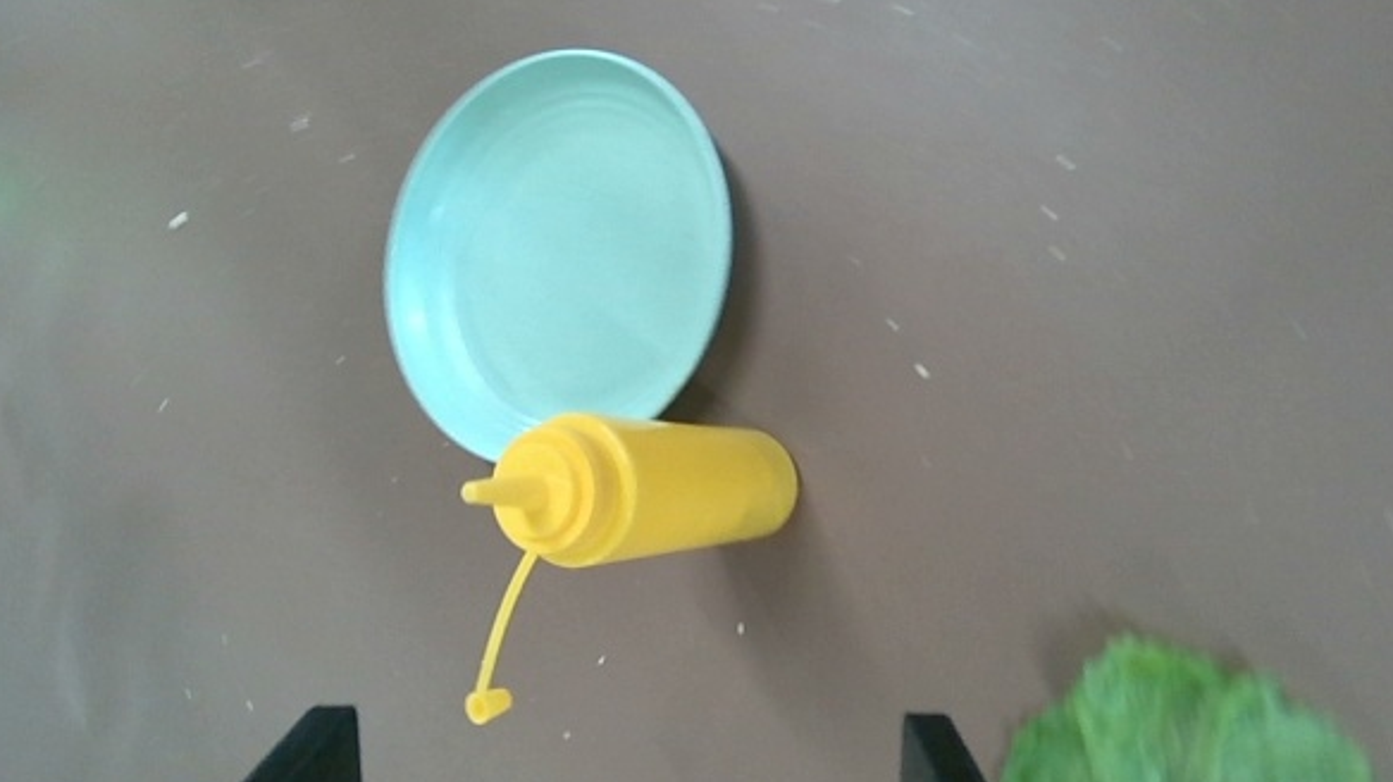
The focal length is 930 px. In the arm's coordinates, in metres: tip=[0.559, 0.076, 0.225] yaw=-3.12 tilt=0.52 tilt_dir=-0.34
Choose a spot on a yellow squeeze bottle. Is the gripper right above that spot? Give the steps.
Yellow squeeze bottle: pixel (590, 489)
Where the gripper would land: (938, 577)
Error right in the picture ≈ -0.063 m
Error up in the picture ≈ 0.039 m
Picture right, in the arm's axes = (cos(yaw), sin(yaw)) = (cos(-3.12), sin(-3.12)) = (-1.000, -0.022)
Picture up, in the arm's axes = (-sin(yaw), cos(yaw)) = (0.022, -1.000)
Move = error right × picture right + error up × picture up = -0.063 × (-1.000, -0.022) + 0.039 × (0.022, -1.000) = (0.064, -0.038) m
Goal = tip + move = (0.559, 0.076) + (0.064, -0.038) = (0.623, 0.038) m
Distance to move = √(0.064² + (-0.038)²) = 0.074 m
Lined up (within 0.02 m)? 0.074 ≥ 0.02, so no
